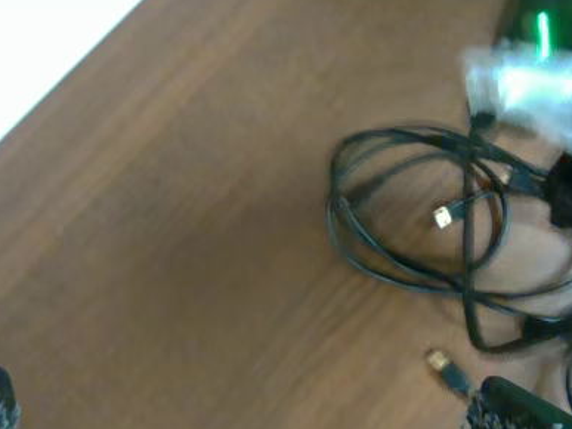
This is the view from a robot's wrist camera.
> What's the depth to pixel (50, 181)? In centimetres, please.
Roughly 49.6 centimetres.
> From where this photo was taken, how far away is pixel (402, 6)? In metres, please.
0.512 metres.
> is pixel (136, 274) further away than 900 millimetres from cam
No.
